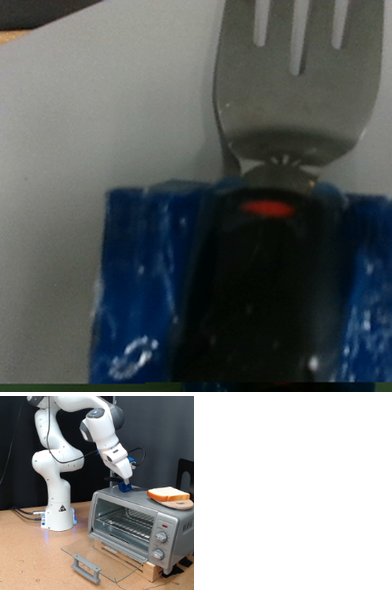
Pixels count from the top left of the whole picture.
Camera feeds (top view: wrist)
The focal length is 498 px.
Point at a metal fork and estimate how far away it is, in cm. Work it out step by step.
Pixel: (293, 82)
Edge pixels: (214, 96), (376, 96)
Span in the image = 376 - 214 = 162 px
Physical span ≈ 4.2 cm
Distance = focal length · physical span / span in the image = 498 · 4.2 / 162 = 12.9 cm
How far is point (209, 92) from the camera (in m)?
0.136
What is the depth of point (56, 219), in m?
0.130
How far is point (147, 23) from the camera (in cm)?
14.3
